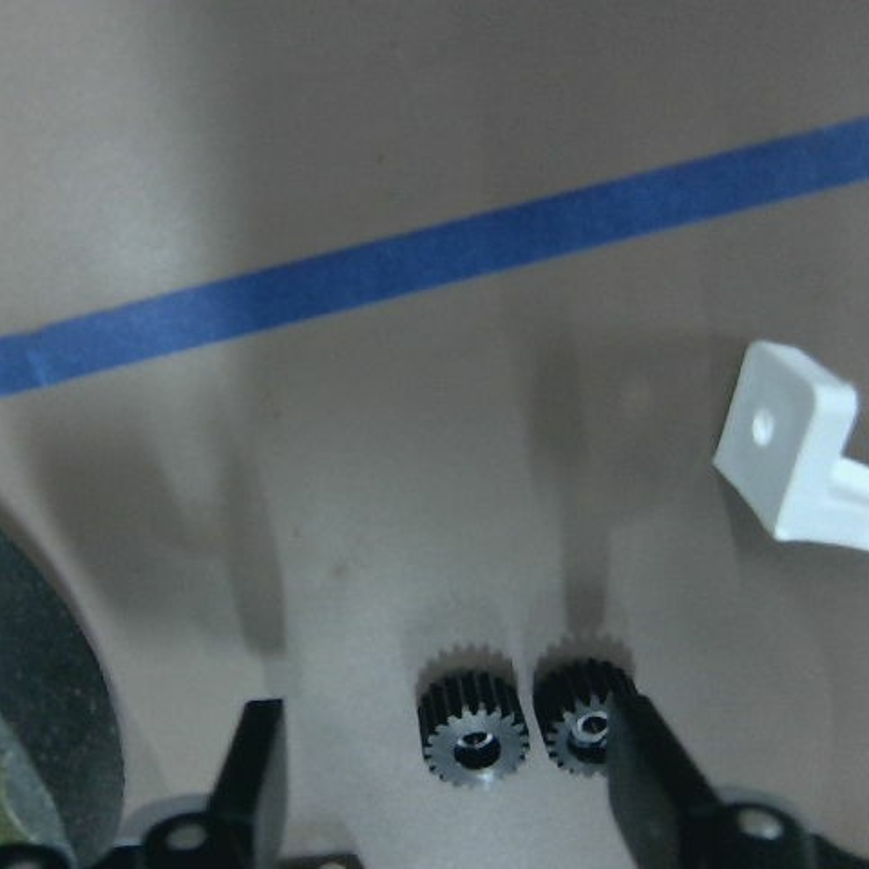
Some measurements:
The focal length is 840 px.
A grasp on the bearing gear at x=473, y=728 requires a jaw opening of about 0.021 metres.
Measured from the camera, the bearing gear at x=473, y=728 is 0.165 metres away.
